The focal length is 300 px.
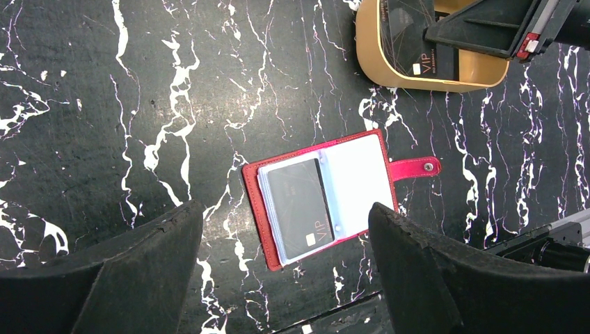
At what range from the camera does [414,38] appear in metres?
0.311

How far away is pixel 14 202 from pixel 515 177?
0.563 metres

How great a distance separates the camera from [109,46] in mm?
231

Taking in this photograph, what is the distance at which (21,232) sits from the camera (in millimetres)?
214

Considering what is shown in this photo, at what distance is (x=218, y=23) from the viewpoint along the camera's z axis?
262 millimetres

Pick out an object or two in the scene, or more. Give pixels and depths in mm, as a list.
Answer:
- red card holder (252,202): 273 mm

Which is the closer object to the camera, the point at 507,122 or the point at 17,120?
the point at 17,120

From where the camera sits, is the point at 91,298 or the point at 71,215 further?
the point at 71,215

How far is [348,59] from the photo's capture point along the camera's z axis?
313 mm

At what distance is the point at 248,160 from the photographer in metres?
0.276

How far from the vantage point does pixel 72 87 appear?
0.223m

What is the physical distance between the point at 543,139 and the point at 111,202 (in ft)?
1.870

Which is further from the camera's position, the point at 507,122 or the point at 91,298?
the point at 507,122

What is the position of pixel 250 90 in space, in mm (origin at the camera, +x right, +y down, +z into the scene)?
(-36, -73, 275)

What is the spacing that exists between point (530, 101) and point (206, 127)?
46.2 centimetres

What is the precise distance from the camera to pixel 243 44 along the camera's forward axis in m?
0.271

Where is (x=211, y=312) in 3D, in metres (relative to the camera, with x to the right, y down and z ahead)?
(-0.070, 0.127, 0.268)

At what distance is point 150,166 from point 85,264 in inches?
7.41
